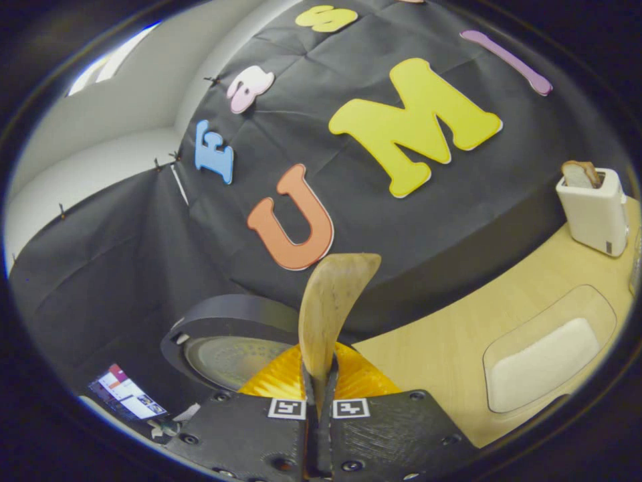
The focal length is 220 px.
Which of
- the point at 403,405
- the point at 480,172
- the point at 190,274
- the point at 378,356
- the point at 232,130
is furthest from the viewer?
the point at 190,274

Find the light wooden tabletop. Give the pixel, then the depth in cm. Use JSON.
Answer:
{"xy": [446, 348], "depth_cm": 38.1}

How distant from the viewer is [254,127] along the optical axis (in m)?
0.65

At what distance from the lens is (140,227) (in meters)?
0.79

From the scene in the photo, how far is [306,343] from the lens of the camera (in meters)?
0.09

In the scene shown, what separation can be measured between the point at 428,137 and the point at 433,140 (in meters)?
0.01

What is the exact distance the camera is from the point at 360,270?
0.316 ft

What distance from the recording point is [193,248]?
896mm

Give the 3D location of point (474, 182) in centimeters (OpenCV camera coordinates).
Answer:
(36.0, -16.7, 41.2)

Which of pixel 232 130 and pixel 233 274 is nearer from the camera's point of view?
pixel 232 130

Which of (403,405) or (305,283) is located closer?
(403,405)

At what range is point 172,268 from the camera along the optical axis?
810 mm

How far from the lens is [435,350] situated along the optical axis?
402 millimetres

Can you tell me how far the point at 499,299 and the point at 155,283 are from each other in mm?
1210

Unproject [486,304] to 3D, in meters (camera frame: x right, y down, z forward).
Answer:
(0.414, 0.165, 0.411)

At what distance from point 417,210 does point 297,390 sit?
0.53 meters

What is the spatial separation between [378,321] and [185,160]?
1.22m

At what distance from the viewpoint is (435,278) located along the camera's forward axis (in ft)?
1.80
